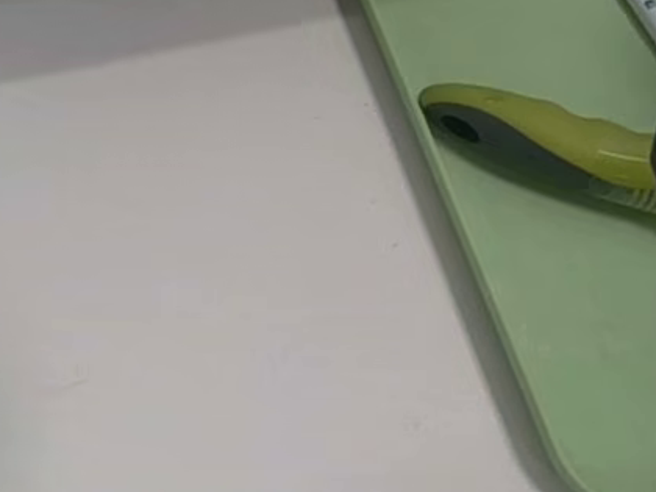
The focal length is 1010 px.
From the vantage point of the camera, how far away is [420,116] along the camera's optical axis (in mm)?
392

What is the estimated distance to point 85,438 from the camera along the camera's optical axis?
1.086 ft

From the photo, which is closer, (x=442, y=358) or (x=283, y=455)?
(x=283, y=455)

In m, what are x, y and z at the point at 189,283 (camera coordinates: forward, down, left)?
(0.360, 0.013, 0.050)

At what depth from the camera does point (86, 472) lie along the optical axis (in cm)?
32.6

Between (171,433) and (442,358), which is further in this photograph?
(442,358)

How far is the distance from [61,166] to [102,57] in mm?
53

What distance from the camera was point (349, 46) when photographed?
0.415 meters

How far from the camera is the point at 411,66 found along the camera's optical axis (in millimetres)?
412

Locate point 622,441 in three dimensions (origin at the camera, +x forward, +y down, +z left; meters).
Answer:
(0.357, 0.064, -0.096)

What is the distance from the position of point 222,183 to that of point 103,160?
4.6 centimetres

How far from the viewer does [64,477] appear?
0.325 meters

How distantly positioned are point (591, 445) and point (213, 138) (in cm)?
17.2

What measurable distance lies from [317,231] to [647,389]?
0.125 m

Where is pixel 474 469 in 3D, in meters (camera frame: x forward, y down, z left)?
(0.346, 0.072, -0.046)

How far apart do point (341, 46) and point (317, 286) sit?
10.8cm

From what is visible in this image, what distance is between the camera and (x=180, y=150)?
38.3 centimetres

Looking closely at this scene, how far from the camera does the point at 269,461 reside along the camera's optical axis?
0.336 m

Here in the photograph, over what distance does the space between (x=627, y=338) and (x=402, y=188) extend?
95mm

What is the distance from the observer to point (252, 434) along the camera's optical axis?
1.115ft
